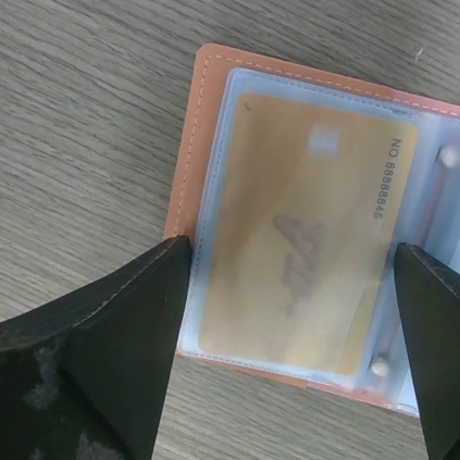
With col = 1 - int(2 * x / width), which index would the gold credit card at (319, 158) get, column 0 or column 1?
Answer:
column 0
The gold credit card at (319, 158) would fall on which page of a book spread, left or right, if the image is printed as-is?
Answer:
right
